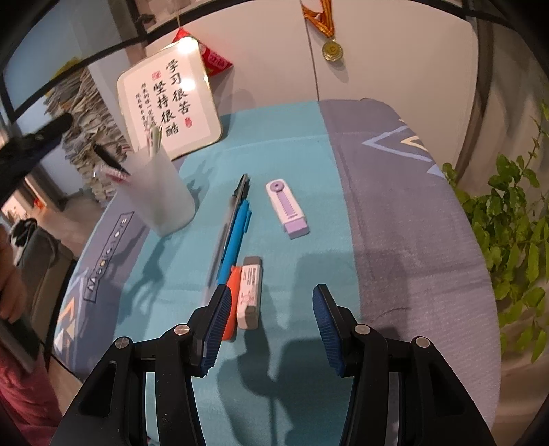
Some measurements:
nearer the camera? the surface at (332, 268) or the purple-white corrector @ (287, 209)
surface at (332, 268)
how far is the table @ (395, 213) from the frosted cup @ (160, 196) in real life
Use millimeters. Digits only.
250
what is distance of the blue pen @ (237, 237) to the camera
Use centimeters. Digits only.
20.9
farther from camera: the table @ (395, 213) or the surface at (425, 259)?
table @ (395, 213)
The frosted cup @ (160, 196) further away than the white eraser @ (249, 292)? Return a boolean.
true
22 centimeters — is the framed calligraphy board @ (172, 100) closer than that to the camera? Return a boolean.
false
